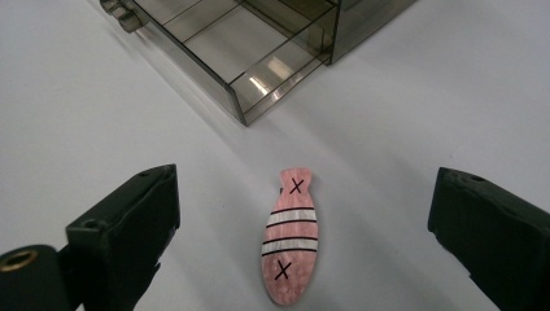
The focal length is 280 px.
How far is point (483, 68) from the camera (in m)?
0.162
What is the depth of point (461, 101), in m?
0.152
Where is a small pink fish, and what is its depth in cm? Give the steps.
Position in the image: (289, 246)
Edges: (265, 237), (317, 237)
Span in the image = 317 − 265 = 52 px
Actual span ≈ 2.2 cm
Depth = focal length × actual span / span in the image = 280 × 2.2 / 52 = 11.8 cm
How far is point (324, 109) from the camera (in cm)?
15.5
